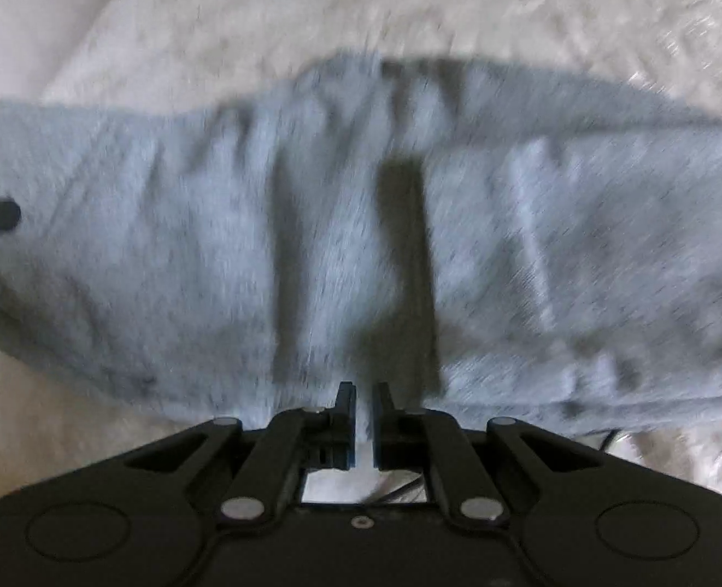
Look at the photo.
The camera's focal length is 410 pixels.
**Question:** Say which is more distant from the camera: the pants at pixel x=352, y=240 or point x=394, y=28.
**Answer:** I think point x=394, y=28.

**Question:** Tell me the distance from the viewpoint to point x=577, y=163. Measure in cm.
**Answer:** Somewhere near 19.1cm.

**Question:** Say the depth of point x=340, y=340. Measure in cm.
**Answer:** Estimated at 19.9cm.

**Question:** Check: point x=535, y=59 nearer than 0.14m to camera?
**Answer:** nope

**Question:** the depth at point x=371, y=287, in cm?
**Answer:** Estimated at 20.2cm.

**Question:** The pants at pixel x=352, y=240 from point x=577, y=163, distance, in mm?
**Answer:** Straight line: 131mm.

